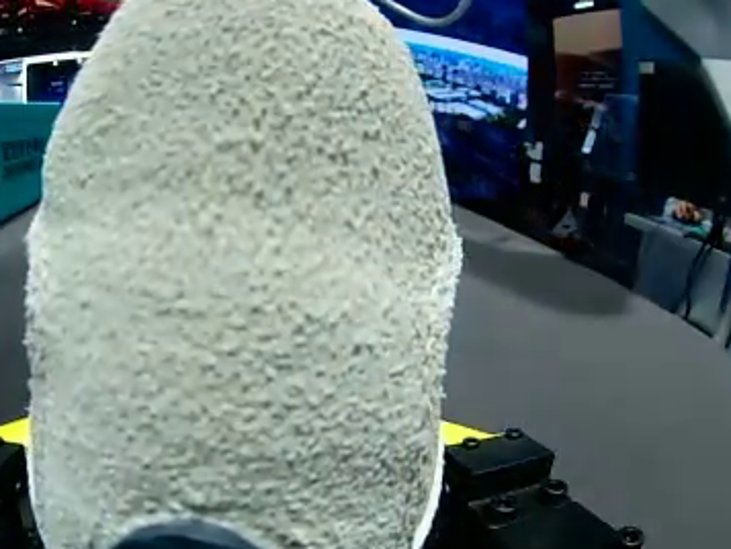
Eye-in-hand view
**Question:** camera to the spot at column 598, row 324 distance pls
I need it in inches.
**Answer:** 11.0

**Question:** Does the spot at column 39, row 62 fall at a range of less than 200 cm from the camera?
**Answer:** nope

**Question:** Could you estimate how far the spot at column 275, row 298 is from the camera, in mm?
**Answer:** 53

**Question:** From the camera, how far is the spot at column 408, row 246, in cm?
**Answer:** 6.3

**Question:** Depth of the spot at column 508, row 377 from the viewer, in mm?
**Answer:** 207

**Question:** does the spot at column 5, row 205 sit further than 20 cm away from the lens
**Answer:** yep

